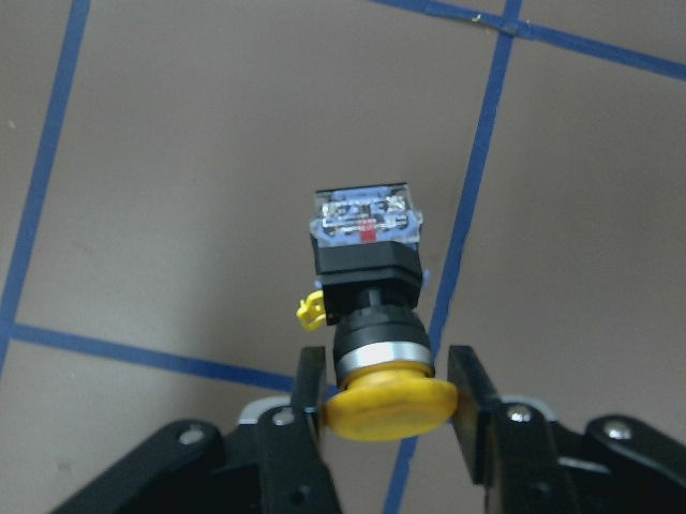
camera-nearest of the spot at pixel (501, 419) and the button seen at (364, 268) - The spot at pixel (501, 419).
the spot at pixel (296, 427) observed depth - 108 mm.
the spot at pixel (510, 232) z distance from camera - 295 mm.
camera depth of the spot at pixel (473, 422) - 120 mm.
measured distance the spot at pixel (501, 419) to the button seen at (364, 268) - 59 mm.
